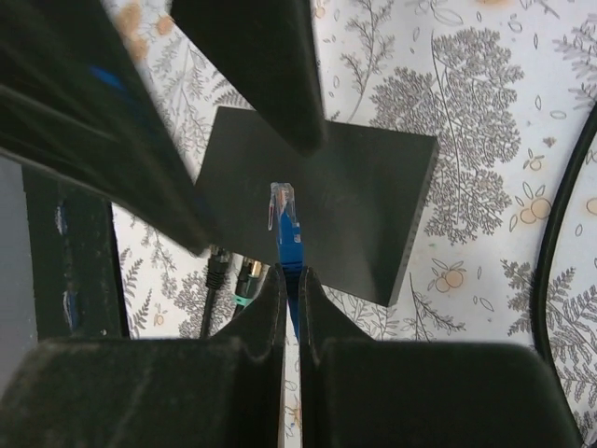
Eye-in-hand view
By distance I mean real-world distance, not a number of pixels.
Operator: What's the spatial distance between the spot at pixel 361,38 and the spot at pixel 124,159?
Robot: 8.8 in
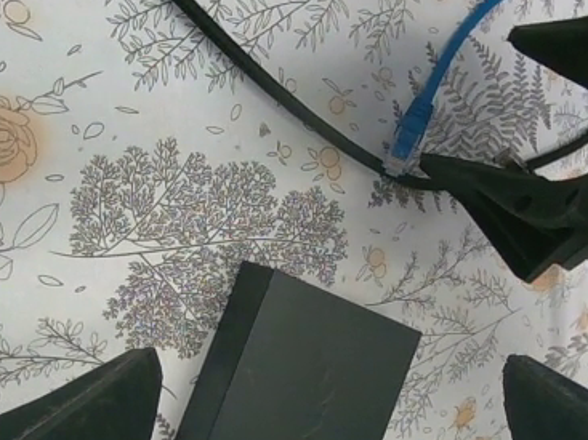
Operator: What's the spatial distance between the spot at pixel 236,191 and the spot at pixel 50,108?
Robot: 3.1 in
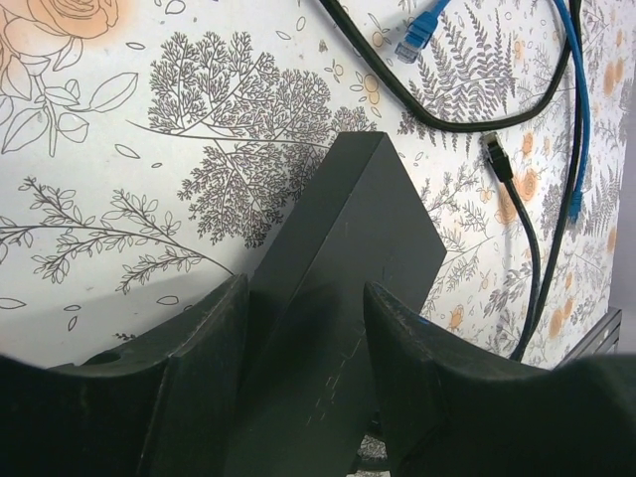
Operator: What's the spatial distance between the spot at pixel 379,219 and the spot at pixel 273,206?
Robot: 1.9 in
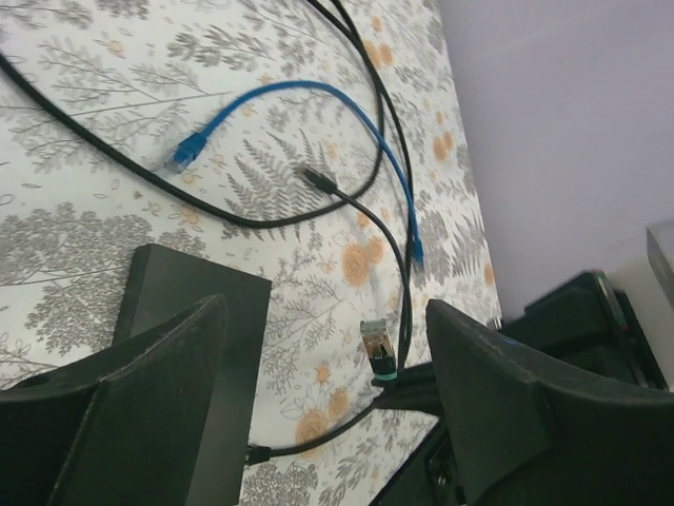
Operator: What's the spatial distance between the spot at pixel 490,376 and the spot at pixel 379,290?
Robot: 14.9 in
